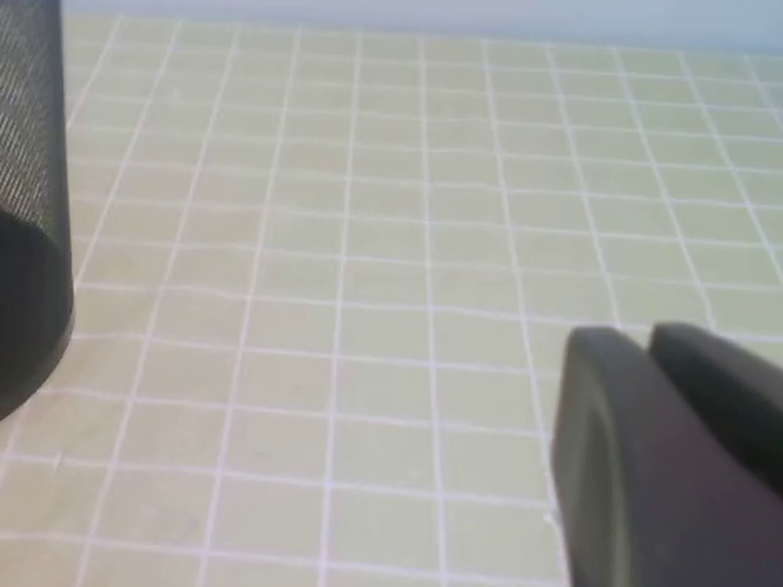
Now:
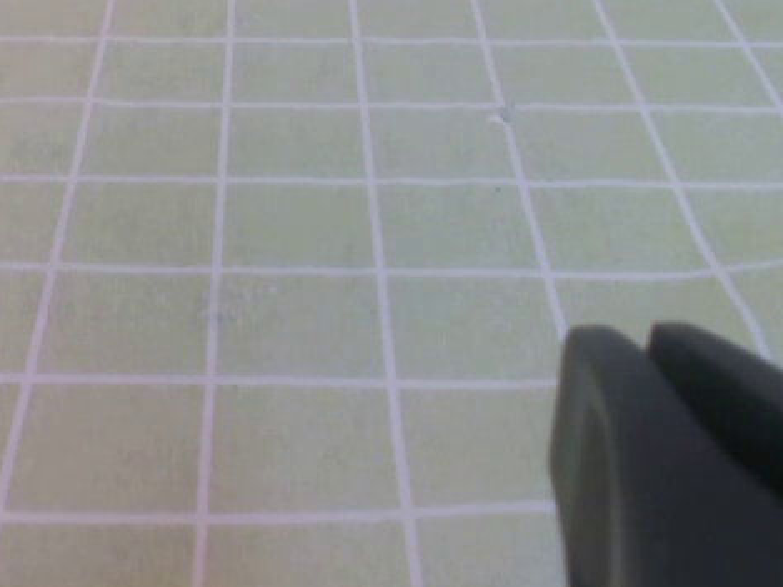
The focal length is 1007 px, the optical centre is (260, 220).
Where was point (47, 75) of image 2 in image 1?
[186, 443]
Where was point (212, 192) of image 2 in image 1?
[315, 575]
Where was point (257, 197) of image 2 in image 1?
[350, 586]
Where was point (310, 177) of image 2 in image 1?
[394, 568]
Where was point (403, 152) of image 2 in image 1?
[471, 548]
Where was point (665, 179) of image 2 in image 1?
hidden
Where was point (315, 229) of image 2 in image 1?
out of view
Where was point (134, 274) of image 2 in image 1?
out of view
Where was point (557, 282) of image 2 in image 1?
out of view
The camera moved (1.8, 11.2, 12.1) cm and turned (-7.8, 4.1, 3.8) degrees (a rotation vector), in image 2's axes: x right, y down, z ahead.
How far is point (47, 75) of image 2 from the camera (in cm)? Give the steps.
In image 1: (186, 443)
Lens distortion: small
Without the rotation = (186, 443) rotated by (7.8, -4.1, -3.8) degrees = (126, 310)
Shift in y = 310 - 75 = 235 px
Pixels from centre = 310 - 220 = 90 px
Depth = (focal length * move down - pixels from centre * move ahead) / shift = (1007 * 11.2 - 90 * 12.1) / 235 = (11278.4 - 1089) / 235 = 10189.4 / 235 = 43.4 cm
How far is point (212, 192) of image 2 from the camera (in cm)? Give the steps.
In image 1: (315, 575)
Lens distortion: small
Without the rotation = (315, 575) rotated by (7.8, -4.1, -3.8) degrees = (260, 425)
Shift in y = 425 - 192 = 233 px
Pixels from centre = 425 - 220 = 205 px
Depth = (focal length * move down - pixels from centre * move ahead) / shift = (1007 * 11.2 - 205 * 12.1) / 233 = (11278.4 - 2480.5) / 233 = 8797.9 / 233 = 37.8 cm
